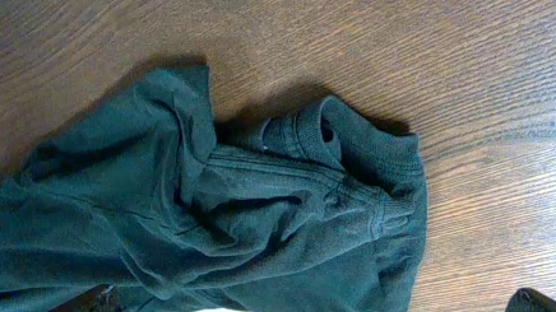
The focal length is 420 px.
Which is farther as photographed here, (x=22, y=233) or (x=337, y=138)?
(x=22, y=233)

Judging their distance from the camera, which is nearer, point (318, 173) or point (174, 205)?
point (318, 173)

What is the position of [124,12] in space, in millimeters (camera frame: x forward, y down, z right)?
(279, -94, -99)

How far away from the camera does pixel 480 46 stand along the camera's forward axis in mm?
208

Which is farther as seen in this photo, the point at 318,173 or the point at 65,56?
the point at 65,56

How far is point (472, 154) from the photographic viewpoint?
23.1 centimetres

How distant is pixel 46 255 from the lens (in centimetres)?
37.1

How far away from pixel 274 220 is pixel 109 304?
7.48 inches

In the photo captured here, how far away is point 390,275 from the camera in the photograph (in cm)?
27.5

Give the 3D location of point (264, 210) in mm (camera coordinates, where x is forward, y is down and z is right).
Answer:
(277, 36, -8)

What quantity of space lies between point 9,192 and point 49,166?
2.38 inches

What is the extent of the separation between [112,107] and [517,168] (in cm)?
26.9

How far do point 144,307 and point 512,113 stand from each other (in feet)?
1.07

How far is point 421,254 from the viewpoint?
264 millimetres

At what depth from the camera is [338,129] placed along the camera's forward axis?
245 mm

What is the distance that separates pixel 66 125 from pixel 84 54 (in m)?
0.07

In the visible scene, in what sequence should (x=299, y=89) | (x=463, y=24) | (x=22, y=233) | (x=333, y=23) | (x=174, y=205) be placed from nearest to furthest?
(x=463, y=24) → (x=333, y=23) → (x=299, y=89) → (x=174, y=205) → (x=22, y=233)

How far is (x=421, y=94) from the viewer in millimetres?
229

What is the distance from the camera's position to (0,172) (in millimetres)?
393

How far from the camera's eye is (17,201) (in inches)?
14.59

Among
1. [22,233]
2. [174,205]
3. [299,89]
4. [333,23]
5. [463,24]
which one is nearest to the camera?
[463,24]

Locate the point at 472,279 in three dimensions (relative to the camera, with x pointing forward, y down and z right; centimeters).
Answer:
(26.2, 8.2, 12.9)

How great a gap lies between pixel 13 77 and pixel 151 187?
5.77 inches
